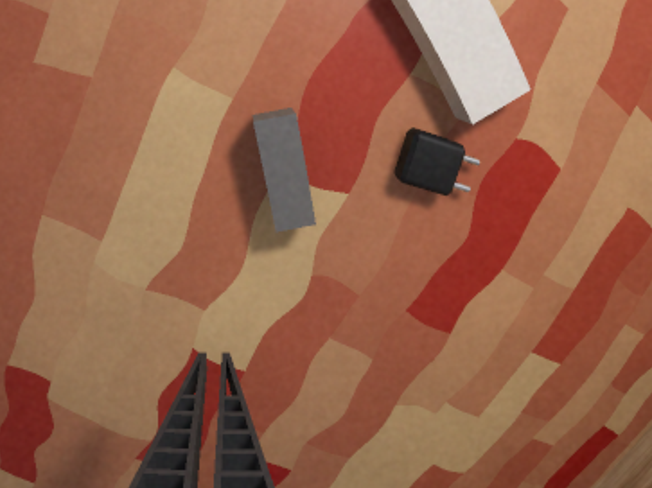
Measure the plug at (431, 162) to the block at (284, 169), straight line. In millimetres, please. Use a full sentence.
Taking depth into account, the plug at (431, 162) and the block at (284, 169) are 92 millimetres apart.
Camera-to-block at (284, 169) range, in millimetres? Tell me briefly.
The depth of the block at (284, 169) is 267 millimetres.
Please give distance of the spot at pixel (534, 334) from the spot at pixel (593, 49). In millimetres, please. Use a full sentence.
The direct distance between the spot at pixel (534, 334) and the spot at pixel (593, 49) works out to 232 millimetres.
I need to know if the plug at (431, 162) is closer than 200 millimetres to the camera.
No.
nearer the camera? the spot at pixel (590, 95) or the spot at pixel (180, 20)
Use a full sentence.
Comparing the spot at pixel (590, 95) with the spot at pixel (180, 20), the nearer to the camera is the spot at pixel (180, 20).
Is the spot at pixel (11, 449) nearer the camera than the spot at pixel (234, 226) is?
No.
how much behind the spot at pixel (31, 87) is the spot at pixel (534, 334)
In millimetres, please. Use a full sentence.
The depth of the spot at pixel (534, 334) exceeds that of the spot at pixel (31, 87) by 132 millimetres.
